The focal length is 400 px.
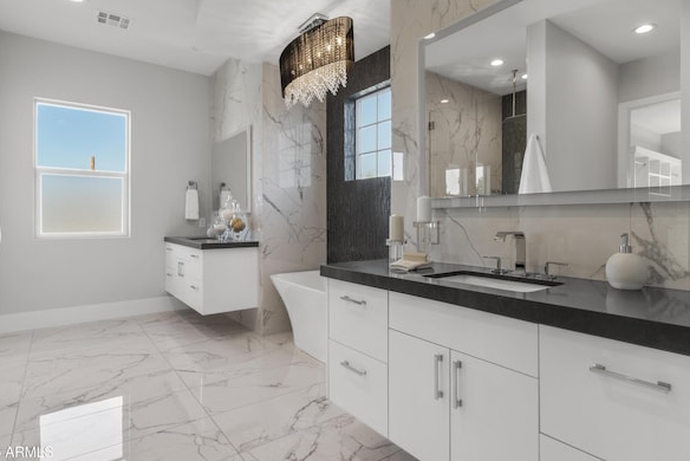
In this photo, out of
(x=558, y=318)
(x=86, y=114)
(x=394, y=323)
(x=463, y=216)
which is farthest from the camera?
(x=86, y=114)

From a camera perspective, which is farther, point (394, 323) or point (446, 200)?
point (446, 200)

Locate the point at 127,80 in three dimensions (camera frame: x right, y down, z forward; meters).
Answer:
(-2.43, -1.67, 4.42)

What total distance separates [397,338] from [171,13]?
3379 millimetres

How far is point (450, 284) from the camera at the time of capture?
1.43 meters

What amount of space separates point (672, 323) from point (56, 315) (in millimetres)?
4929

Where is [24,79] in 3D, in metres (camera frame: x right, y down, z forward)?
(-3.13, -1.47, 3.88)

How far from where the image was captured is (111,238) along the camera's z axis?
14.3 feet

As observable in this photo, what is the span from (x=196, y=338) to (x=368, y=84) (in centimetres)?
283

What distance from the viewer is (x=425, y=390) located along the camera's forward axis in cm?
150

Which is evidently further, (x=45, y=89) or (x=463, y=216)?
(x=45, y=89)

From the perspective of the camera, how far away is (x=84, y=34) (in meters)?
3.84

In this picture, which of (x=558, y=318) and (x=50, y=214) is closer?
(x=558, y=318)

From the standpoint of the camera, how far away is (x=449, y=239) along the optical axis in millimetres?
2103

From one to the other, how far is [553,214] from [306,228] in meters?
2.73

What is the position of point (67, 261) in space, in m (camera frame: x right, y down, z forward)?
(-2.88, 0.32, 4.16)

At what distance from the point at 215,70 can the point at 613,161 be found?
449 cm

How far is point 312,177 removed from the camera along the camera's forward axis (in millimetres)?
4073

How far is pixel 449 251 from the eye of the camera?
2.10 m

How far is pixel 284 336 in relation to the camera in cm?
385

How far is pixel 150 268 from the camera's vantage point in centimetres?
460

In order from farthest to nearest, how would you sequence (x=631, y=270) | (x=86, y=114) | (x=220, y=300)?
(x=86, y=114), (x=220, y=300), (x=631, y=270)

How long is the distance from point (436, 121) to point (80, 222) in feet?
13.1
